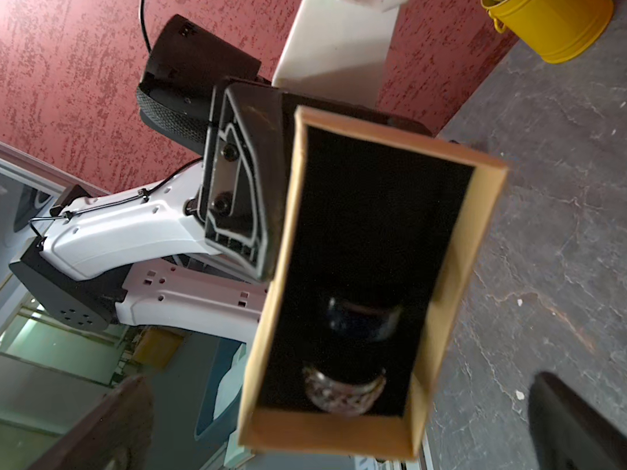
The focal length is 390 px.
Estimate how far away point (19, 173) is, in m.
0.68
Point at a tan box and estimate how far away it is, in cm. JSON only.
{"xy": [261, 425], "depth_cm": 9.7}
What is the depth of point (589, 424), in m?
0.08
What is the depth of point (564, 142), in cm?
43.0
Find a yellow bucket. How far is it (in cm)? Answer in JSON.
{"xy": [558, 13], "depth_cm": 43.7}
